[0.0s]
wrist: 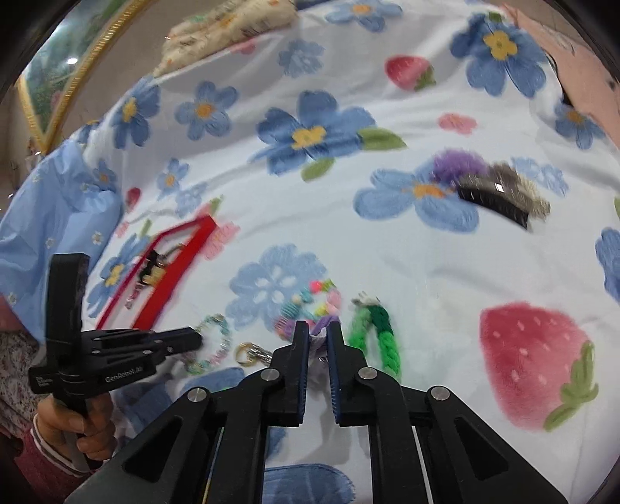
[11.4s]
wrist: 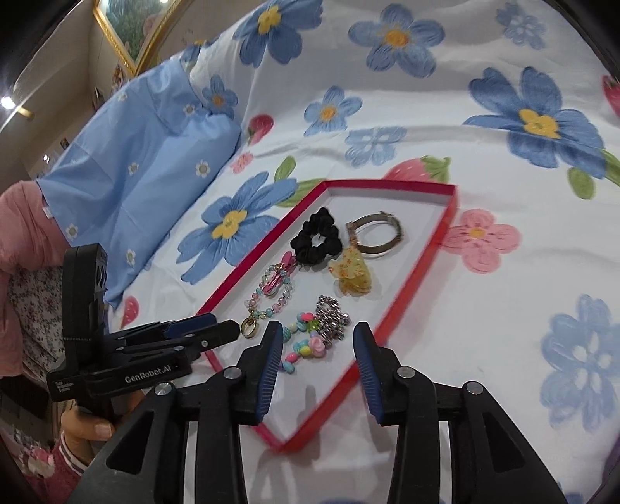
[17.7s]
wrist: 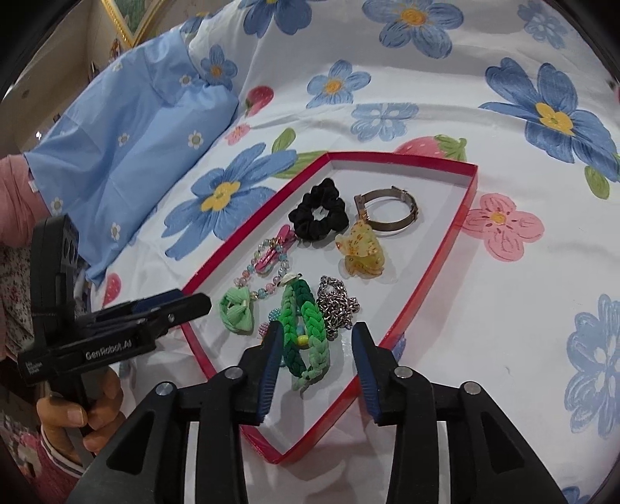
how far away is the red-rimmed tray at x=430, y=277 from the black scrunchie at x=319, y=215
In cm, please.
14.6 centimetres
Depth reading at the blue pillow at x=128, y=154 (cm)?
47.5 centimetres
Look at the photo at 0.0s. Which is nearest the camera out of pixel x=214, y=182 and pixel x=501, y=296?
pixel x=501, y=296
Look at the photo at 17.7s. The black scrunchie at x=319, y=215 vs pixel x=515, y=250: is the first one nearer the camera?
no
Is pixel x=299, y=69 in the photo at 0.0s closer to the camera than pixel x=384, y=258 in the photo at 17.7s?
no
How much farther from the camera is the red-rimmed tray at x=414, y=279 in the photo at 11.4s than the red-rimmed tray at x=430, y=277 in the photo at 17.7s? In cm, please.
3.4 centimetres
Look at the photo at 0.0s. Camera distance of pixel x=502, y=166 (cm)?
18.5 centimetres
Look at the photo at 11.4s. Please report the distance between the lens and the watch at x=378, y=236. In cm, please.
25.6 centimetres
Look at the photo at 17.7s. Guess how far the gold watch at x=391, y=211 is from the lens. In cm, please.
22.2 centimetres
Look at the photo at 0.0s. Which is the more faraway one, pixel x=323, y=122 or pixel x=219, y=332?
pixel x=323, y=122
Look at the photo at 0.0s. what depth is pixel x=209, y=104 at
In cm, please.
46.3 centimetres
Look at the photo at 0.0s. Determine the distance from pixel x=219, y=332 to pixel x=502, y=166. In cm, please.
35.2 centimetres
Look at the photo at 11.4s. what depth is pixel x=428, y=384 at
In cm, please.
6.9 centimetres
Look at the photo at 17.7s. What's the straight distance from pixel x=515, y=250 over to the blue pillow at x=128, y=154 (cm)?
83.2 centimetres
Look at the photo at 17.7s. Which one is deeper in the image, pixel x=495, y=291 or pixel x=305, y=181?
pixel x=305, y=181
